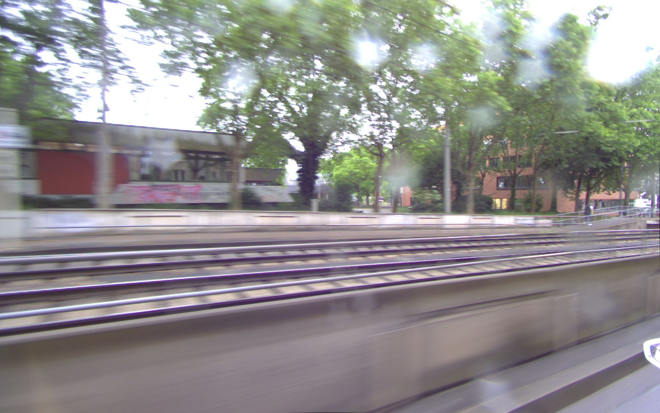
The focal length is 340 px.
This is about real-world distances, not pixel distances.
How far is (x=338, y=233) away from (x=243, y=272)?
6.57 metres

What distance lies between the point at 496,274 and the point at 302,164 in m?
25.4

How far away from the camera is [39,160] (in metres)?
20.0

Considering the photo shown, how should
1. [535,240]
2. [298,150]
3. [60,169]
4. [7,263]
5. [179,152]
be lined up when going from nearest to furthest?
[7,263]
[535,240]
[60,169]
[179,152]
[298,150]

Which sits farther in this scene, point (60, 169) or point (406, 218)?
point (60, 169)

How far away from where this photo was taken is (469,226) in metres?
19.4

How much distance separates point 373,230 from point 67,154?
19.2m

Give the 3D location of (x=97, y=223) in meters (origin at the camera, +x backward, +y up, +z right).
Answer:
(-10.43, -0.44, -7.26)

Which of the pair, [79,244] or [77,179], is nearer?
[79,244]

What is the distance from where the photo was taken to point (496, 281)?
6.73 meters

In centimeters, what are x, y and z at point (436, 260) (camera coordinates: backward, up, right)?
(-1012, -147, 312)

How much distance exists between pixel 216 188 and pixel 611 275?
2289cm

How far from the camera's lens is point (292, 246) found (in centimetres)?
1116

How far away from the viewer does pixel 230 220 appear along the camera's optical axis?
1259 centimetres

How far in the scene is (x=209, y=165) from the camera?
101ft

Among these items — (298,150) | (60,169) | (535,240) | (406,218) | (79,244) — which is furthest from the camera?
(298,150)

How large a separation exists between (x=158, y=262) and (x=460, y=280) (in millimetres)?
7354

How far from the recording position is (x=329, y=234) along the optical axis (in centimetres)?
1336

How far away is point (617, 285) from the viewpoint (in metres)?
3.88

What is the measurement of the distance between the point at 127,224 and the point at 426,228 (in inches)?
525

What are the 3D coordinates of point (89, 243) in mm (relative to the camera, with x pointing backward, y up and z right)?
(-10001, -992, -7178)

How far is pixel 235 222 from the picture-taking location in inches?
500

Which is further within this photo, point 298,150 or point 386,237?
point 298,150
